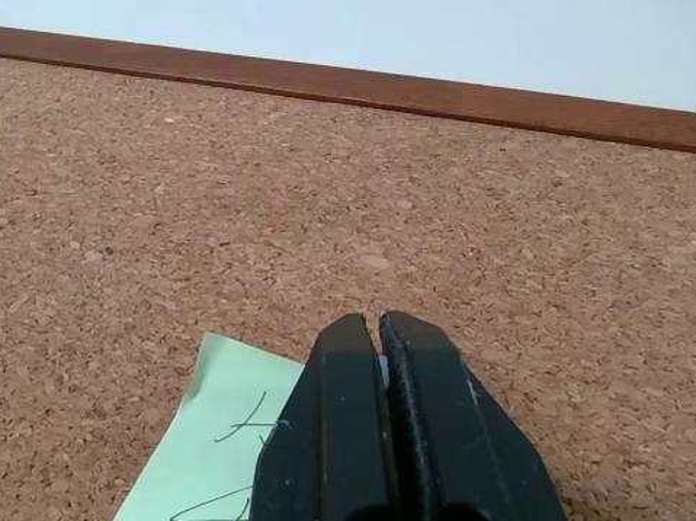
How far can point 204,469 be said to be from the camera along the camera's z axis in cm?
9.5

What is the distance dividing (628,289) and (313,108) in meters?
0.10

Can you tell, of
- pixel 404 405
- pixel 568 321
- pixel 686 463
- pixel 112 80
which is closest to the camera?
pixel 404 405

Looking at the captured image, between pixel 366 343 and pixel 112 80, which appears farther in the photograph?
pixel 112 80

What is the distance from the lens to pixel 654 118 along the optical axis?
0.17 meters

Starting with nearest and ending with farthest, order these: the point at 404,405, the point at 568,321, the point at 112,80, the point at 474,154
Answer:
the point at 404,405 → the point at 568,321 → the point at 474,154 → the point at 112,80

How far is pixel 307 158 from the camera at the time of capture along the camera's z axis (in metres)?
0.16

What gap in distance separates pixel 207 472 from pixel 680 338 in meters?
0.10

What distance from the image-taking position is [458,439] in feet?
0.21

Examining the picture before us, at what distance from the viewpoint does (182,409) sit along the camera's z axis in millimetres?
103

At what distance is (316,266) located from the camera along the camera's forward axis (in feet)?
0.42

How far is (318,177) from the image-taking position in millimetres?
151

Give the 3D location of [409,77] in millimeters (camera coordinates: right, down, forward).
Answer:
(19, -58, 183)

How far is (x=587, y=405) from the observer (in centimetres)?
10.6

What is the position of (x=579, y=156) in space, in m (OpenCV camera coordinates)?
(0.062, -0.028, 0.158)

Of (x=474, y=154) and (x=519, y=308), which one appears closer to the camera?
(x=519, y=308)

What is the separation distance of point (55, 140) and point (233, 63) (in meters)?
0.06

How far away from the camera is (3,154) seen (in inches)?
6.31

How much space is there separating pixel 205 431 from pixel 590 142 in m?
0.13

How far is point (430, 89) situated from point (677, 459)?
0.12 meters

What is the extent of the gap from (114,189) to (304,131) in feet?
0.18

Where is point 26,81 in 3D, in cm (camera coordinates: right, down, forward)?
(-10.9, -6.1, 18.9)
